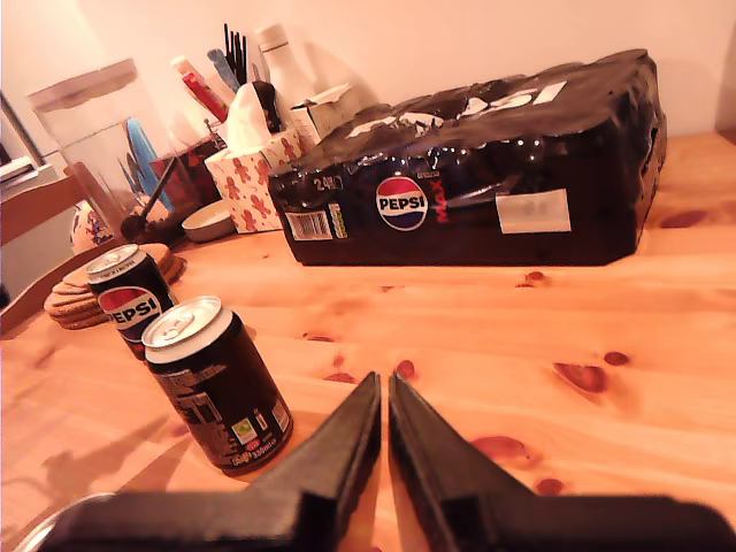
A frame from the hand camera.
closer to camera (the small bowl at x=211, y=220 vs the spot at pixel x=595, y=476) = spot at pixel x=595, y=476
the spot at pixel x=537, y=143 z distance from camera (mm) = 422
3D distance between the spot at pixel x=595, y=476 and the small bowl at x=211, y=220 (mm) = 787
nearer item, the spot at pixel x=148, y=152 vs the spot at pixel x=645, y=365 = spot at pixel x=645, y=365
